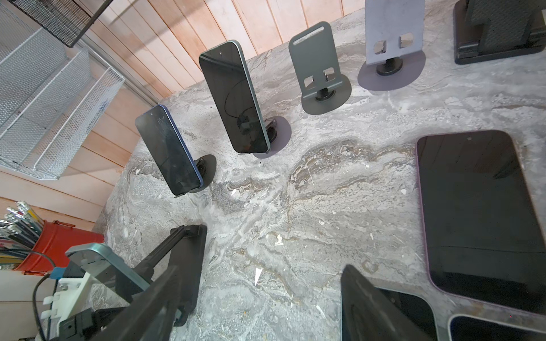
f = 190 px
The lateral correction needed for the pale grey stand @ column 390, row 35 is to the right.
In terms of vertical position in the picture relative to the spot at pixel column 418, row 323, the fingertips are further up.
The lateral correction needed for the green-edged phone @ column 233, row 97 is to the left.
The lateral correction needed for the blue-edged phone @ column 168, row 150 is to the left.
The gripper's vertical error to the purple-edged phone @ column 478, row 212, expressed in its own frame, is 0.023 m down.
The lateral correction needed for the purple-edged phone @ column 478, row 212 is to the right.
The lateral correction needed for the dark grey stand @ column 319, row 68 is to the right.
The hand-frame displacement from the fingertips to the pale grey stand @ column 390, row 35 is 0.159 m right, 0.120 m up and 0.223 m forward.
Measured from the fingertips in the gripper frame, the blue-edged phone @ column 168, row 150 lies 0.167 m left, 0.036 m down and 0.250 m forward.
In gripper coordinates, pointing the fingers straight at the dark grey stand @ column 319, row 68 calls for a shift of 0.080 m right and 0.086 m up.
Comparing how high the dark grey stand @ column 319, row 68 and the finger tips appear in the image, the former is higher.
